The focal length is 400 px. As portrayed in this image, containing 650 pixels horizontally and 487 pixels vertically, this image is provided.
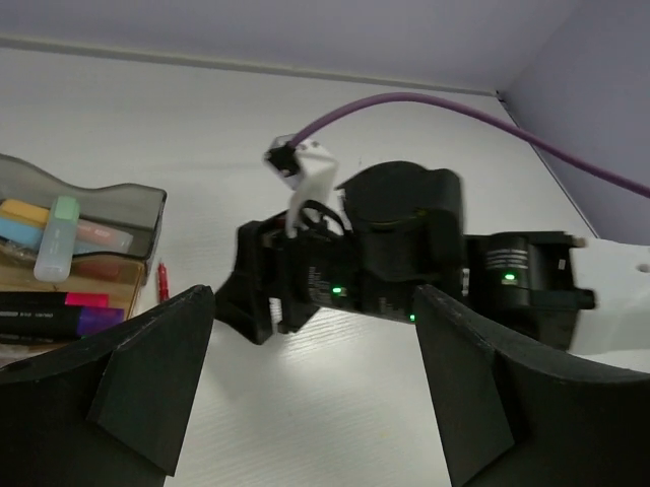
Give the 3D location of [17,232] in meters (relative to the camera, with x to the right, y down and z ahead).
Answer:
(-0.278, -0.015, 0.352)

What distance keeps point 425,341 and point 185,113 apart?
49.6 centimetres

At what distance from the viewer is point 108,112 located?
0.481m

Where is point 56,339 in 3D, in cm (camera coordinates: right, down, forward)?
(-22.2, 7.4, 32.1)

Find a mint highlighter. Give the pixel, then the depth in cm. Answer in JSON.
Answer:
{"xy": [55, 237], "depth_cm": 33.0}

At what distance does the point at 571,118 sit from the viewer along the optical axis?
827mm

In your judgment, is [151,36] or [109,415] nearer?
[109,415]

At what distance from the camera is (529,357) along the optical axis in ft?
0.255

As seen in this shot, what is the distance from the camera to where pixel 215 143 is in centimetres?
51.7

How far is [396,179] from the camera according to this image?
0.246 metres

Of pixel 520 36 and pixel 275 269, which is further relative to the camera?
pixel 520 36

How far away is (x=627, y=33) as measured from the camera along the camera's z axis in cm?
72.7

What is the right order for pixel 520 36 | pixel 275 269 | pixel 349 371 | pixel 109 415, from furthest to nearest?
pixel 520 36 → pixel 349 371 → pixel 275 269 → pixel 109 415

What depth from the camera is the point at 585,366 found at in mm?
71

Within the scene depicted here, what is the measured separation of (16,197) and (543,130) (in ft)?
3.128

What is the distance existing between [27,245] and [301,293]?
0.238 meters

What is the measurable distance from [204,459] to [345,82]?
0.612 metres

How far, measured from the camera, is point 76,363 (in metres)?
0.076
